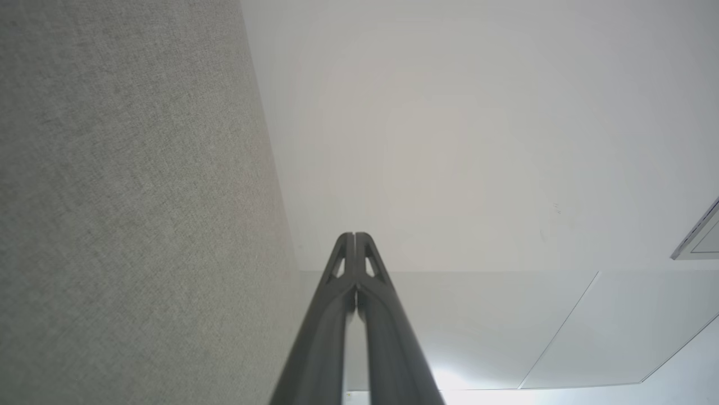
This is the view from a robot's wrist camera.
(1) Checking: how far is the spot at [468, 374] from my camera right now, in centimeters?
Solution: 124.6 centimeters
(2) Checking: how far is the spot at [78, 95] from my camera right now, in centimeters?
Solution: 12.3 centimeters
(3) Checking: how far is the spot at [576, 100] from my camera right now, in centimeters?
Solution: 50.8 centimeters
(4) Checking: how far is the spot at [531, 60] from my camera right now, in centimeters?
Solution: 47.4 centimeters
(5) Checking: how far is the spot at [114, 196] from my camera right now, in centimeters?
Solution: 14.2 centimeters
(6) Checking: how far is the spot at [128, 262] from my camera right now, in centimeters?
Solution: 15.1 centimeters
